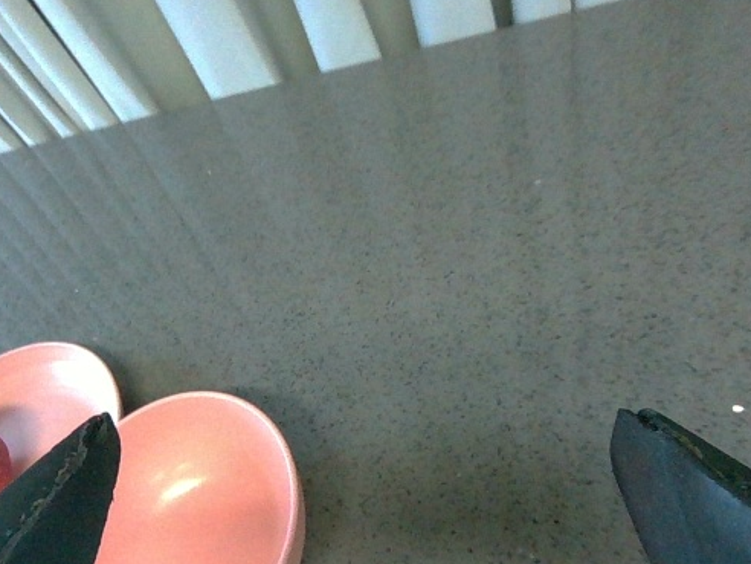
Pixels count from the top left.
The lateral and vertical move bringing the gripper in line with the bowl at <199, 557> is 60 millimetres to the left and 211 millimetres down.
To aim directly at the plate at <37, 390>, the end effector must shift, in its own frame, down.
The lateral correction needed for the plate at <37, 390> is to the left.
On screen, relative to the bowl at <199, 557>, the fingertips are higher.
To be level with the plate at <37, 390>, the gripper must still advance 276 millimetres.
